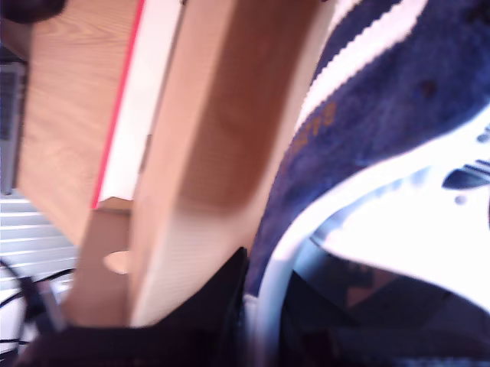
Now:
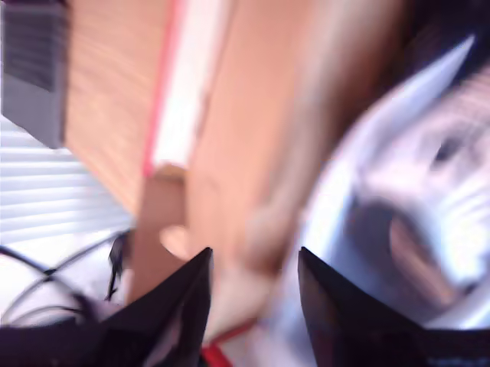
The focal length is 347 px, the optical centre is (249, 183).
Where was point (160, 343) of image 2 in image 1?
on the gripper
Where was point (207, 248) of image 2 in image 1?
on the gripper
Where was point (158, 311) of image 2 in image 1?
on the gripper
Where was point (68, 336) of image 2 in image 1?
on the gripper
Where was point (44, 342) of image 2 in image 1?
on the gripper
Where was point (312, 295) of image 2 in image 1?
on the gripper
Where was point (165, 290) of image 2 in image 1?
on the gripper
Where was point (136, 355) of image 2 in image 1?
on the gripper
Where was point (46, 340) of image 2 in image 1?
on the gripper
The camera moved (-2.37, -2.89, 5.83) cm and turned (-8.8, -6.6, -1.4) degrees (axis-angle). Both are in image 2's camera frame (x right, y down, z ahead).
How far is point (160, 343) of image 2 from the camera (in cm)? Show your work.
Same point in image 1: it moves with the camera, so can't triangulate
Estimated depth ~ 7.8 cm
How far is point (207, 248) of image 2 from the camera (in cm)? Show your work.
Same point in image 1: it moves with the camera, so can't triangulate
Estimated depth ~ 12.8 cm
